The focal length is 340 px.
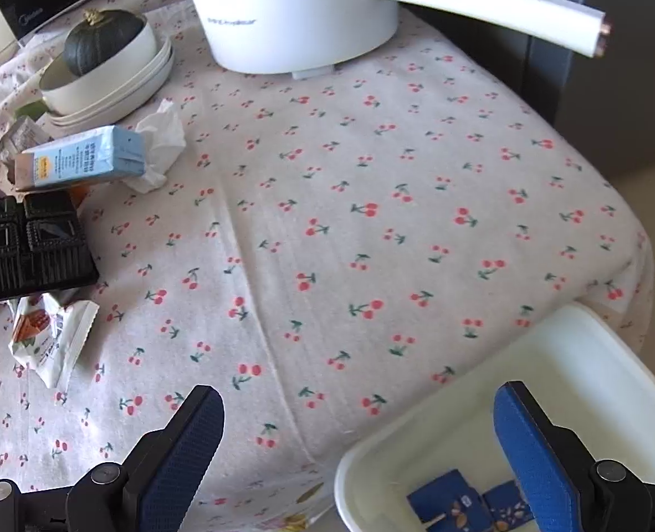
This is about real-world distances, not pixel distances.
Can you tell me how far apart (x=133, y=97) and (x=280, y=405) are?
36.0 centimetres

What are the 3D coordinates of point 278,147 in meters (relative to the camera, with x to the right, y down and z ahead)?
(-0.041, -0.096, 0.322)

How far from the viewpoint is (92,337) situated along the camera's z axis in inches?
9.91

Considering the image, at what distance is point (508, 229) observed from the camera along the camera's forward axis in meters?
0.241

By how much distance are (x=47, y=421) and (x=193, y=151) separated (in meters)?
0.253

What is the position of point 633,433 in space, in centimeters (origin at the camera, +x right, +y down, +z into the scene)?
(24.7, 13.8, 24.3)

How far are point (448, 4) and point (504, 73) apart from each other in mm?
231

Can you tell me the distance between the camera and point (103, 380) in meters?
0.232

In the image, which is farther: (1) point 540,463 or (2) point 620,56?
(2) point 620,56

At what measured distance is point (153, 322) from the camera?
24.8cm

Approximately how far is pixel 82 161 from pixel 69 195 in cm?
5.2

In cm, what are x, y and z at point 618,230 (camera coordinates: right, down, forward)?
(19.8, -2.5, 22.7)

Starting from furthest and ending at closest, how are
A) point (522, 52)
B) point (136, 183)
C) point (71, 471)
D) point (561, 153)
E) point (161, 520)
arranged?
point (522, 52)
point (136, 183)
point (561, 153)
point (71, 471)
point (161, 520)

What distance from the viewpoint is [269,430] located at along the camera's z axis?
19.9 cm

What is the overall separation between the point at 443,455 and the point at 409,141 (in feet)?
1.187

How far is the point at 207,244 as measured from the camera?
0.277 metres

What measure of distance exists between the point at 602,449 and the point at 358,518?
254 millimetres

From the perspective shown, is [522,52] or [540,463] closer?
[540,463]

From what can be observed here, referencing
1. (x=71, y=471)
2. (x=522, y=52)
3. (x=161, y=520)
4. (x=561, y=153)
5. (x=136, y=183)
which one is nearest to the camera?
(x=161, y=520)

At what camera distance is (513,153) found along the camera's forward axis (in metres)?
0.278

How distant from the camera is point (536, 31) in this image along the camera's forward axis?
0.821ft

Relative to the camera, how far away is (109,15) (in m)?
0.356

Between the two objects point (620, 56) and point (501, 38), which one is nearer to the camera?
point (620, 56)
